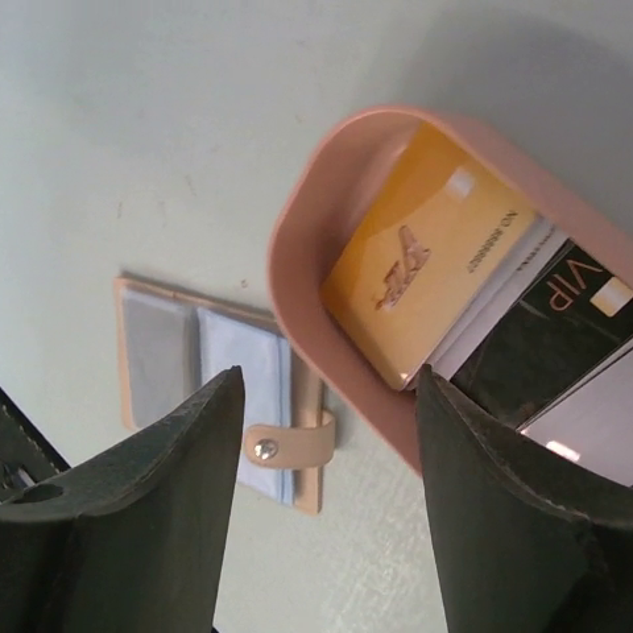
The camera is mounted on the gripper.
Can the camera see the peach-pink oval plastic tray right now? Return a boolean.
true
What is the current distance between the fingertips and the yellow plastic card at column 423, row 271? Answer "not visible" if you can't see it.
roughly 7.1 cm
